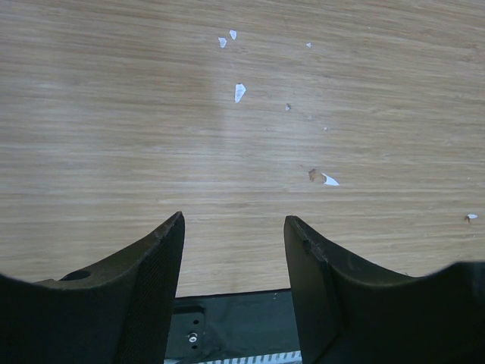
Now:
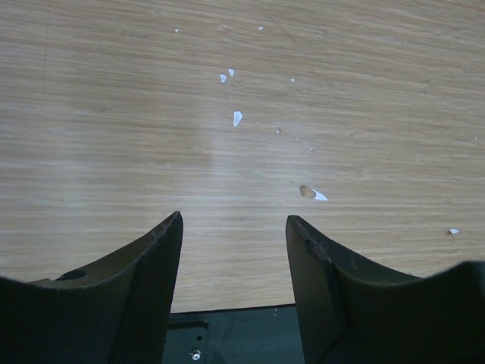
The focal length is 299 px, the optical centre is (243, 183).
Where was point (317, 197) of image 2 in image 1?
[328, 182]
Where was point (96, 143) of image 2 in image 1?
[71, 123]
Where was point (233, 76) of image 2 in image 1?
[236, 39]
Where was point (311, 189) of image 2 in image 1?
[322, 173]
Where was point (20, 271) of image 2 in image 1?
[1, 260]
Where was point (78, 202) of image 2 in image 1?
[57, 189]
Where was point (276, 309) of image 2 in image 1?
[276, 293]
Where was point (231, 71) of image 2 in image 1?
[233, 33]
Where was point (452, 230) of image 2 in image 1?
[471, 216]
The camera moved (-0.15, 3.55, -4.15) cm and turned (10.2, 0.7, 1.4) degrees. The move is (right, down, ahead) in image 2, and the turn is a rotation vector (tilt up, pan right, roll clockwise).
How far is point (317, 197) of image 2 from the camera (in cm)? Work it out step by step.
In image 1: (328, 182)
Lens distortion: small
With the camera's turn undone = (328, 182) rotated by (-10.2, -0.7, -1.4) degrees = (326, 234)
Disparity in y = 234 - 197 = 37 px
Pixels from centre = 234 - 183 = 51 px
Depth = (focal length * move down - pixels from centre * move ahead) / disparity = (299 * 3.55 - 51 * (-4.15)) / 37 = (1061.45 - (-211.65)) / 37 = 1273.1 / 37 = 34.4 cm
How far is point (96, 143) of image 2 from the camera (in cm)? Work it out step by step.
In image 1: (71, 123)
Lens distortion: small
With the camera's turn undone = (71, 123) rotated by (-10.2, -0.7, -1.4) degrees = (69, 181)
Disparity in y = 181 - 143 = 38 px
Pixels from centre = 181 - 183 = -2 px
Depth = (focal length * move down - pixels from centre * move ahead) / disparity = (299 * 3.55 - (-2) * (-4.15)) / 38 = (1061.45 - 8.3) / 38 = 1053.15 / 38 = 27.7 cm
